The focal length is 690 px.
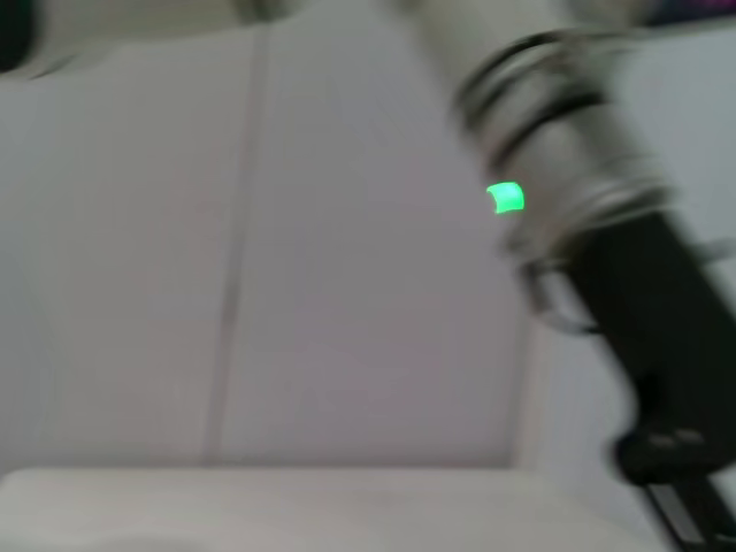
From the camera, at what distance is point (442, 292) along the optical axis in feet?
2.58

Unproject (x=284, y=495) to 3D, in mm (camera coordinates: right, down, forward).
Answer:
(-88, 209, 672)

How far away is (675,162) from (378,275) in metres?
0.32

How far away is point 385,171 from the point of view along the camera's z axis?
756 mm

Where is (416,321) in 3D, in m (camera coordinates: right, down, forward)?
(0.046, 0.049, 0.783)

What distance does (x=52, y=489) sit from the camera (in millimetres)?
628

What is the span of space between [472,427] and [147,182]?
0.45 metres

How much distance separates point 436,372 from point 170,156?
1.212 feet

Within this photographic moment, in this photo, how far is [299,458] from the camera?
76.2 centimetres

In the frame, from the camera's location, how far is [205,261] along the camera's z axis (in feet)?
2.35

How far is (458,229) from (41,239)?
428 mm

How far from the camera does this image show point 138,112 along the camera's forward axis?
0.69 metres

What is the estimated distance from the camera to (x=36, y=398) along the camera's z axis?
68.7 centimetres

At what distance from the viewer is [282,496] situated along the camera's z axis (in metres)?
0.67

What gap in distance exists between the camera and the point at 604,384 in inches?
29.10

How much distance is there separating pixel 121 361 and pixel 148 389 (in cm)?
3.9

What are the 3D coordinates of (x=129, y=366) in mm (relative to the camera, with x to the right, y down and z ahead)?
(-249, 89, 707)

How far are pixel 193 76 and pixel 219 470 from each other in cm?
40.1
